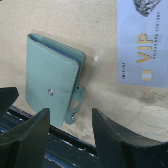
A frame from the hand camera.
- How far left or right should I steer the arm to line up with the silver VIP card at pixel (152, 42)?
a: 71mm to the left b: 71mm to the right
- b
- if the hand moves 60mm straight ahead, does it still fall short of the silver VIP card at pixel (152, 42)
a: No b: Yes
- a
